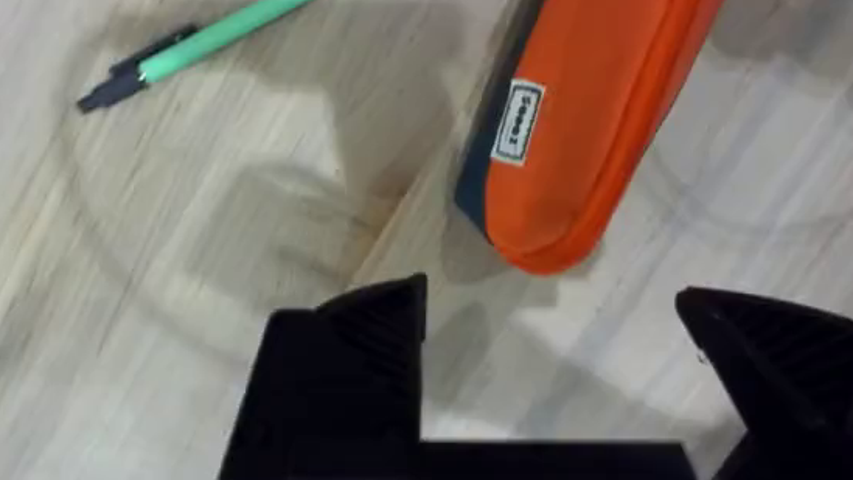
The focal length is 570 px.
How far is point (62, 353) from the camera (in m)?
0.288
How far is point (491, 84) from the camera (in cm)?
29.7
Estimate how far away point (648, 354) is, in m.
0.356
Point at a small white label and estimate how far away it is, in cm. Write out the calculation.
Position in the image: (521, 120)
Endpoints: (505, 161), (529, 82)
Size in pixels = sqrt((529 - 505)^2 + (161 - 82)^2) = 83 px
Actual size: about 3.7 cm
Depth = focal length * actual size / size in pixels = 570 * 3.7 / 83 = 25.4 cm
